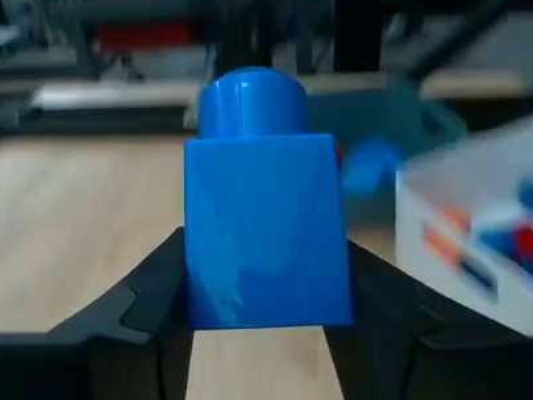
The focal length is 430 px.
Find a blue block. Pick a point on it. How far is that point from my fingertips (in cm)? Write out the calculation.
Where the fingertips would meet: at (256, 255), depth: about 11.0 cm
Blue block: at (262, 215), depth: about 8.5 cm
Forward = object depth - fingertip depth = 8.5 - 11.0 = -2.5 cm
Right of the fingertips: about -0.1 cm
Down from the fingertips: about -1.2 cm
Total distance = sqrt(forward^2 + right^2 + down^2) = sqrt((-2.5)^2 + (-0.1)^2 + (-1.2)^2) = 2.8 cm
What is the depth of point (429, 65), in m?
0.445
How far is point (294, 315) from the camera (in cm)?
8.1
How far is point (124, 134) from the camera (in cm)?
57.3
